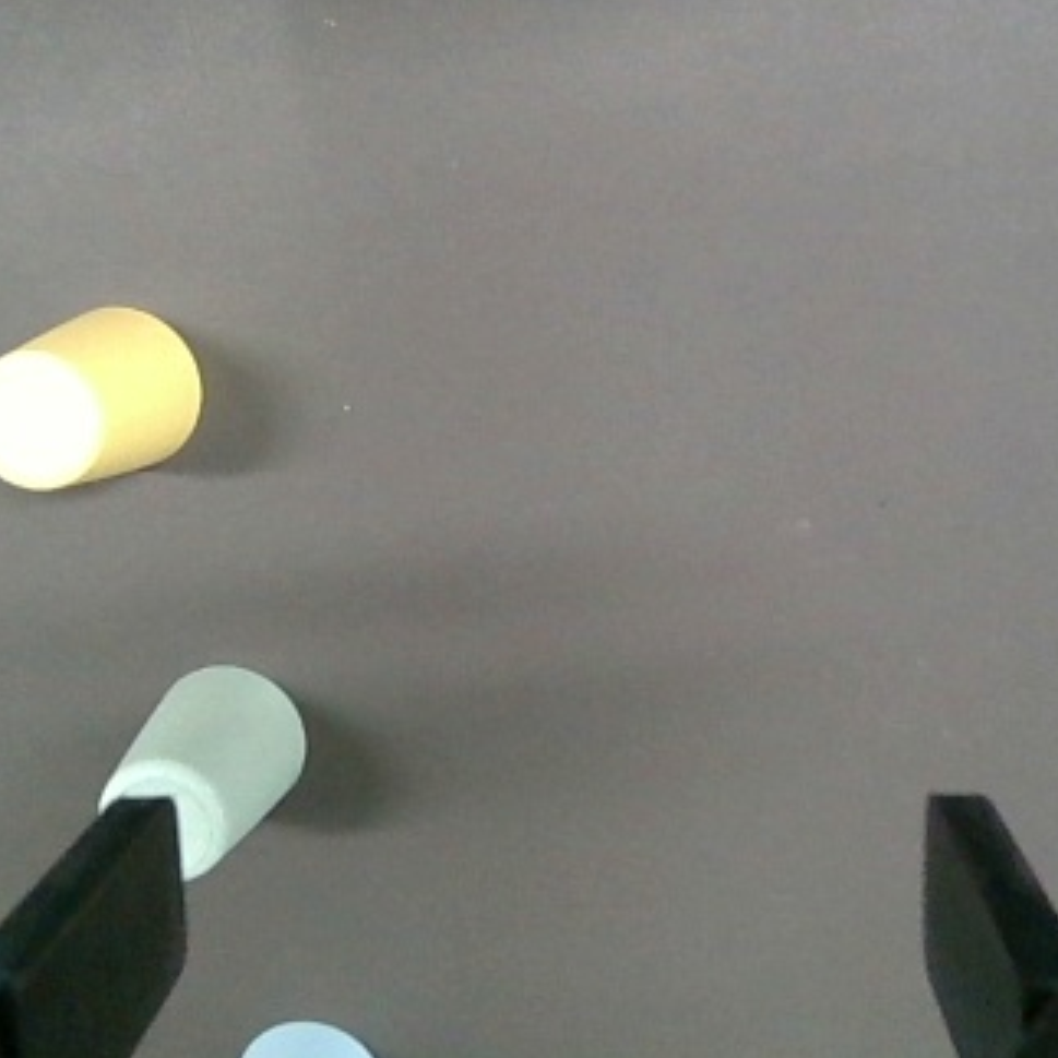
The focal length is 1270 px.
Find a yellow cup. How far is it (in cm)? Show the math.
Location: (90, 404)
Endpoints: (48, 331), (119, 472)
Apparent size = √((119 - 48)² + (472 - 331)²) = 158 px
Physical size ≈ 6.5 cm
Depth = focal length · physical size / apparent size = 1270 · 6.5 / 158 = 52.2 cm
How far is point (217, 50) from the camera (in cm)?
56.0
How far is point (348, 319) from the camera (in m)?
0.58
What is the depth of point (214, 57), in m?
0.56
